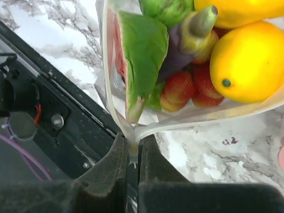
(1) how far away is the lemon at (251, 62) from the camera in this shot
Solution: ~17.3 cm
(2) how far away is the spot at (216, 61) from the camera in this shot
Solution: ~18.8 cm
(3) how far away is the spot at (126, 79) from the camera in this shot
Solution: ~15.6 cm
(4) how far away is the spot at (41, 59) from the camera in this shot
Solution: ~48.7 cm
